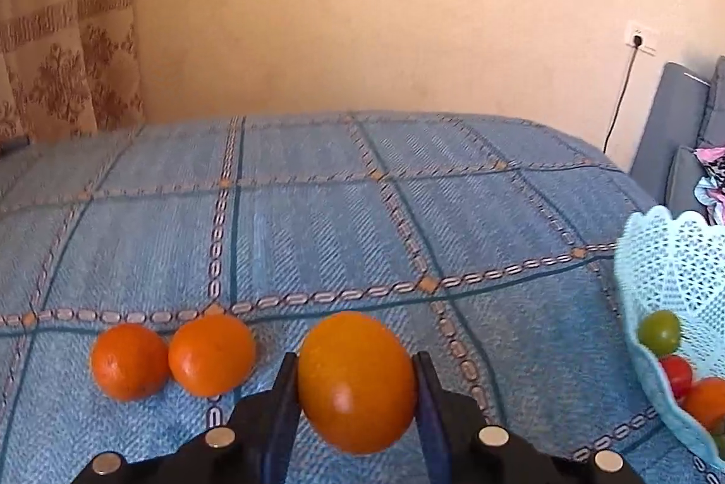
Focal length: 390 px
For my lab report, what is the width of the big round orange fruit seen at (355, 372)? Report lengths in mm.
Something like 34 millimetres.
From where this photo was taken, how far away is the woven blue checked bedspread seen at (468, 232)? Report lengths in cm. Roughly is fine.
27 centimetres.
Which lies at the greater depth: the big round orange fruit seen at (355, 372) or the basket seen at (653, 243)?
The basket.
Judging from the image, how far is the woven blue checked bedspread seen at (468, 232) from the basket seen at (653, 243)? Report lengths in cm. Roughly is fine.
My estimate is 14 centimetres.
